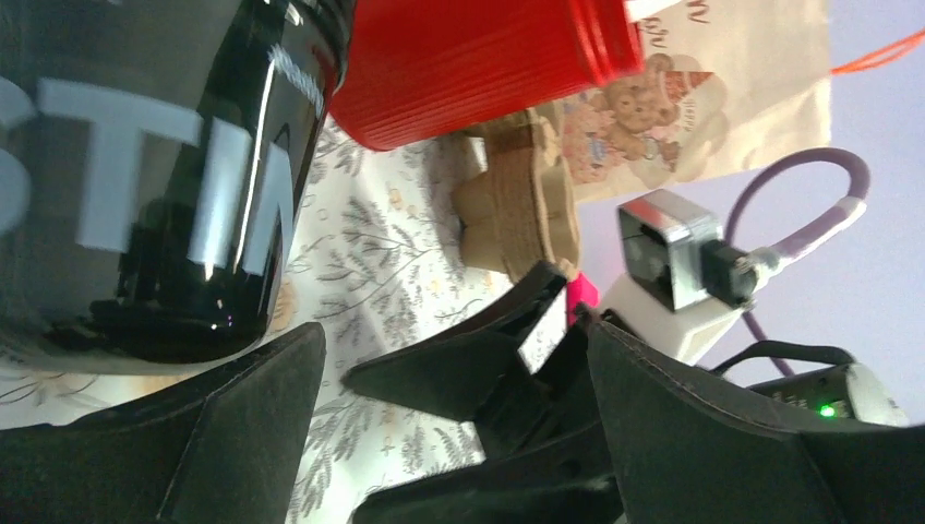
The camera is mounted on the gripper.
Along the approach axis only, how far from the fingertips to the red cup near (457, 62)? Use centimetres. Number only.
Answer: 13.1
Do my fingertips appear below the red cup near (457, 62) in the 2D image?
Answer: yes
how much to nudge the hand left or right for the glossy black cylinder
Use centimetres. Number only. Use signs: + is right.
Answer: -6.6
